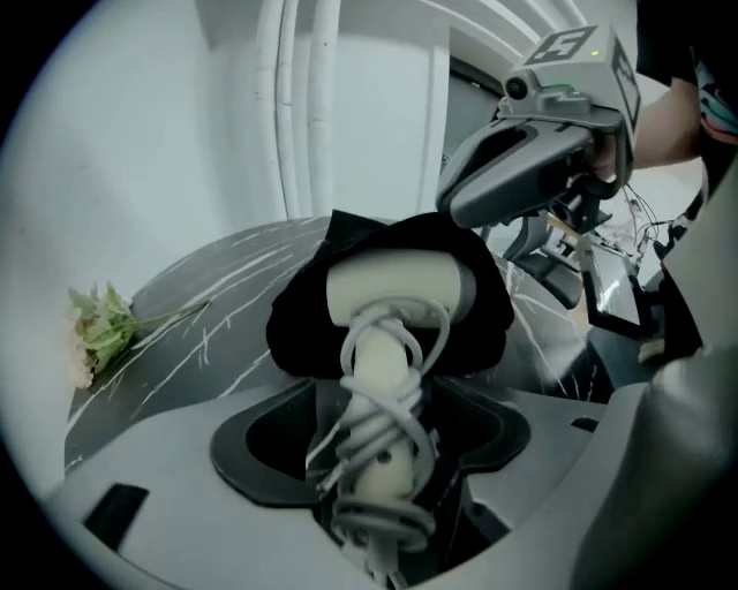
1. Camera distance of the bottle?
I can't answer that: there isn't a bottle in the photo.
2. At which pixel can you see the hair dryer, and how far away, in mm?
x=399, y=289, 104mm
